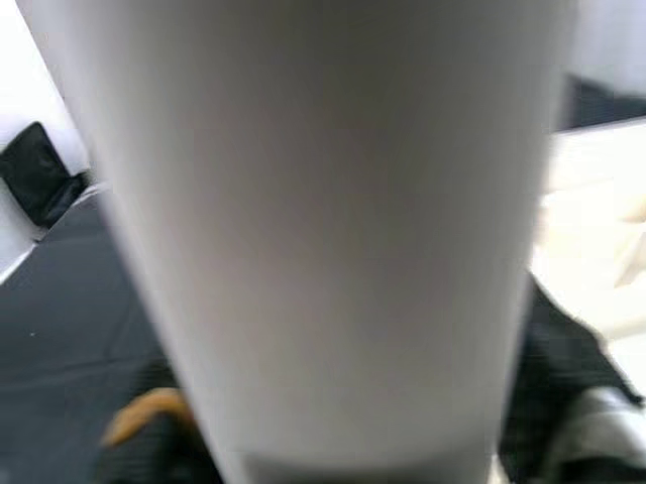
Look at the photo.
Q: What's the z-distance of the leg at pixel (333, 222) from the camera, in cm?
A: The depth of the leg at pixel (333, 222) is 4.6 cm.
Q: depth of the point at (281, 251)
In cm, please.
A: The point at (281, 251) lies at roughly 4.8 cm from the camera.
Q: What's the z-distance of the point at (302, 79) from the camera, in cm?
A: The point at (302, 79) appears at a camera distance of 4.1 cm.
Q: Can you tell if the point at (498, 98) is more than 2.8 cm away from the camera? (Y/N)
A: Y
Q: Need depth of the point at (185, 276) from the camera. In cm, please.
A: From the lens, the point at (185, 276) is about 5.2 cm away.
Q: distance the leg at pixel (333, 222) and the point at (185, 276)
In cm, please.
A: Measured in 3D, the distance from the leg at pixel (333, 222) to the point at (185, 276) is 2.1 cm.
Q: distance from the point at (498, 98) to the point at (327, 81), in cm?
A: A straight line from the point at (498, 98) to the point at (327, 81) would be 1.8 cm long.
Q: How far would I have to move to get from the point at (373, 232) to the point at (302, 79) in a straight line, in cm?
A: Straight-line distance, the point at (373, 232) to the point at (302, 79): 1.8 cm.
